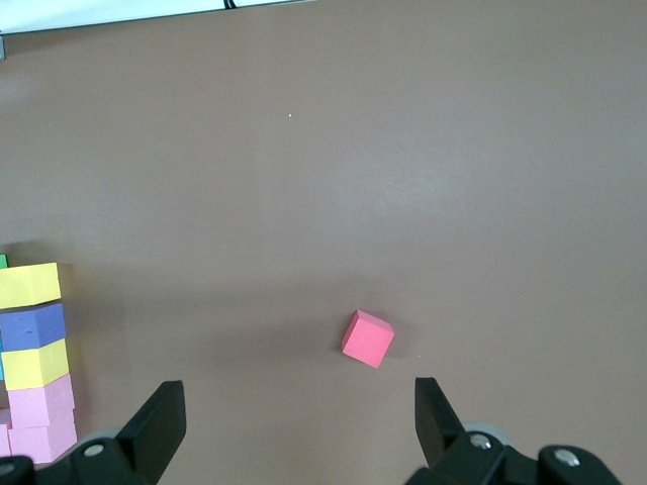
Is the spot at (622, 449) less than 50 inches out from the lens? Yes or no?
yes

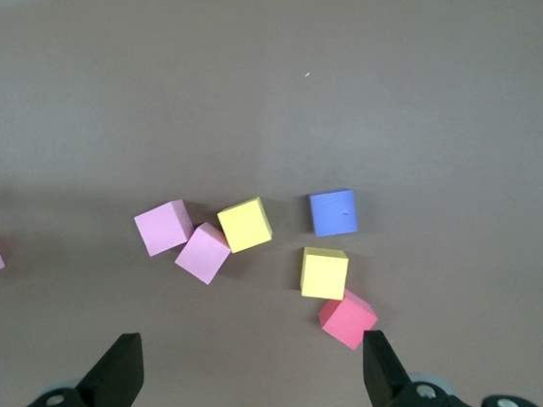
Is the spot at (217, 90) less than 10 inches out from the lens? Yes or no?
no

